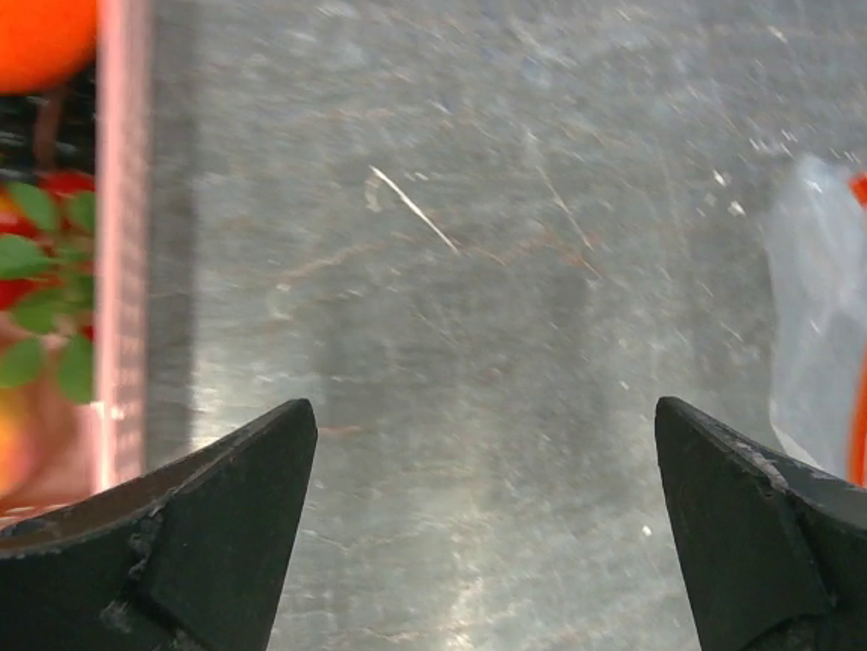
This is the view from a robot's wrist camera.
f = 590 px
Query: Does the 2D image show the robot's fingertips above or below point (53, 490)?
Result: above
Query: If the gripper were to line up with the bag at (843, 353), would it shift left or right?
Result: right
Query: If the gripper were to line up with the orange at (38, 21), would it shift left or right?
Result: left
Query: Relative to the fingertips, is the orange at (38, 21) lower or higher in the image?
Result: higher
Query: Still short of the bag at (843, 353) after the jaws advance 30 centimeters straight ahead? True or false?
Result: false
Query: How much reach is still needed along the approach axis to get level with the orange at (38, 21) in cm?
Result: 14.7
